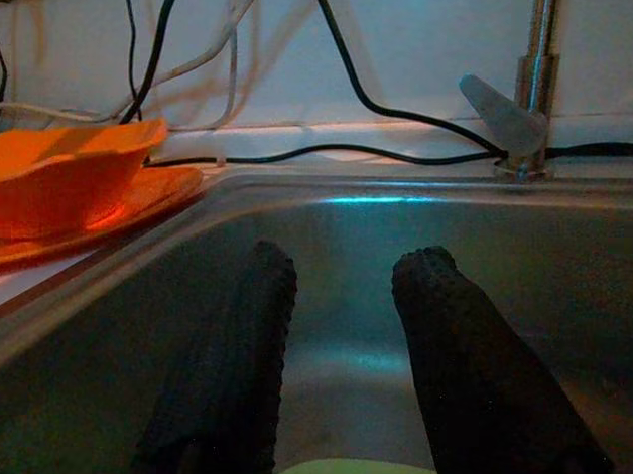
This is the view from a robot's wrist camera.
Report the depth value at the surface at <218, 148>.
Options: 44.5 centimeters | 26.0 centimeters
44.5 centimeters
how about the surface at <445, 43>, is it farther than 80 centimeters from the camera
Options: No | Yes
No
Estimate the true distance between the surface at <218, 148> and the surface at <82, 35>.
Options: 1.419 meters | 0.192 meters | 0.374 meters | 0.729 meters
0.192 meters
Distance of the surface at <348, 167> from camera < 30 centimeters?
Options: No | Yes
No
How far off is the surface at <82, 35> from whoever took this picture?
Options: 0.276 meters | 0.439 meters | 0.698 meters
0.439 meters
